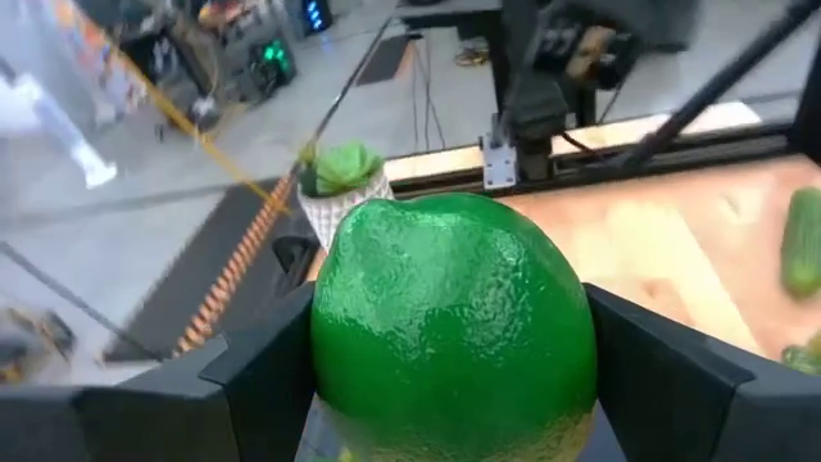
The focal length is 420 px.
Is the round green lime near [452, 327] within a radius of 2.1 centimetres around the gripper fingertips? Nope.
